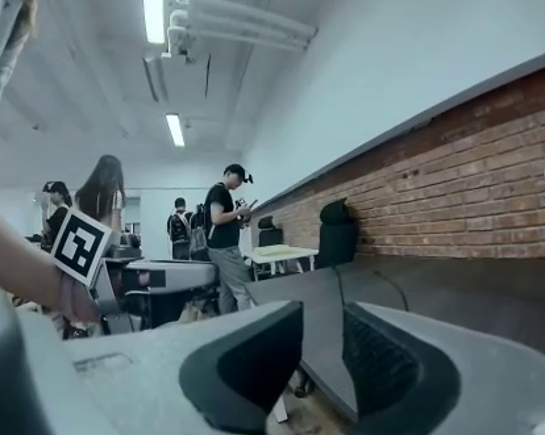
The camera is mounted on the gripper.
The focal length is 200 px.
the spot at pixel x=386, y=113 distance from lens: 83.8 cm.
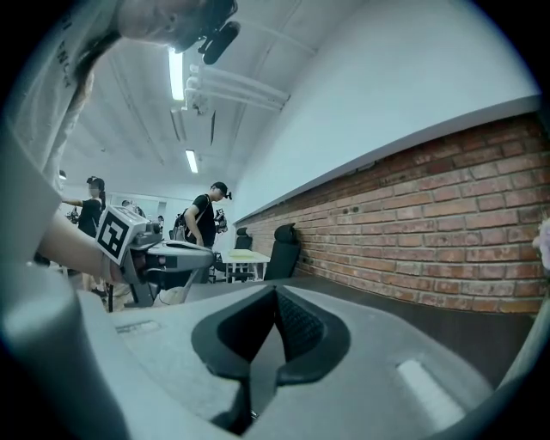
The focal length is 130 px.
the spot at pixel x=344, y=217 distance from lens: 76.7 cm.
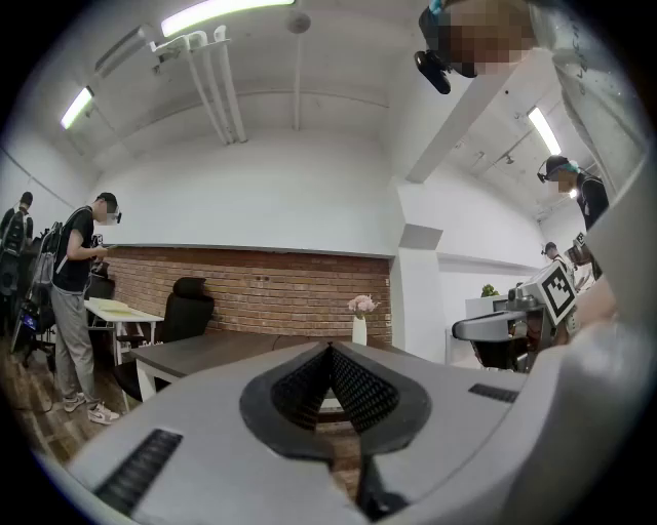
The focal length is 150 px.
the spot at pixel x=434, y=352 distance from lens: 102.7 cm.
